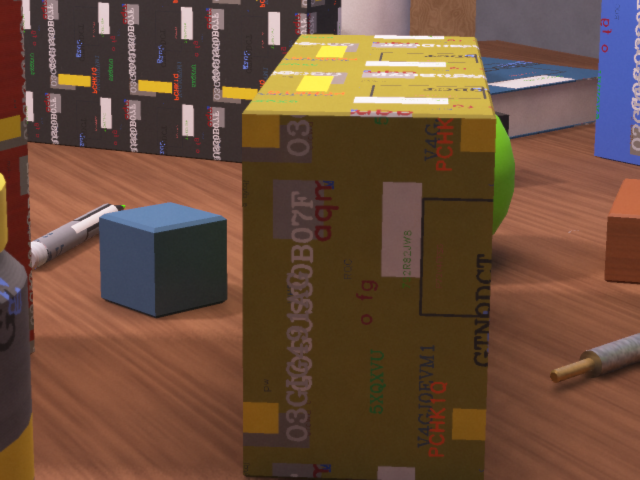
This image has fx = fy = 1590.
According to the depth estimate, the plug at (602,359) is 0.480 meters from the camera.
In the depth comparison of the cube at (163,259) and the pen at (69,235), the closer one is the cube.
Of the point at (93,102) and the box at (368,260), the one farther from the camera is the point at (93,102).
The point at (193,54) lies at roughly 0.816 meters from the camera.
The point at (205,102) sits 0.819 meters from the camera.
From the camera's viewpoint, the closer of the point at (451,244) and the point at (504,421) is the point at (451,244).
